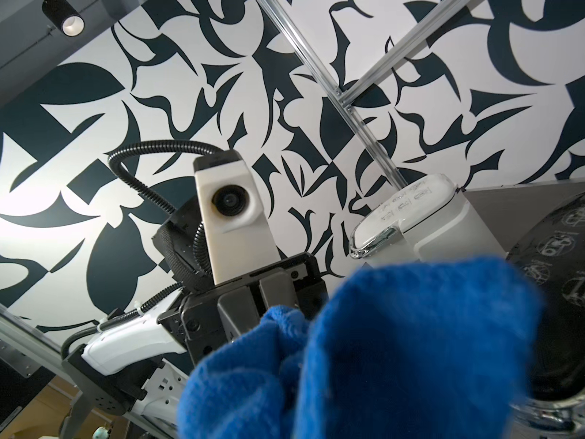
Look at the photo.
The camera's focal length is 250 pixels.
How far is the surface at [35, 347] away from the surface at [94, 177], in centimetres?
About 37.7 centimetres

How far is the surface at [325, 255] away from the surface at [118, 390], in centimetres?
About 61.4 centimetres

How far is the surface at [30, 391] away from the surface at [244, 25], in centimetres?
About 103.4 centimetres

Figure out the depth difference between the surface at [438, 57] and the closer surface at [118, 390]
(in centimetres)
About 14.2 centimetres

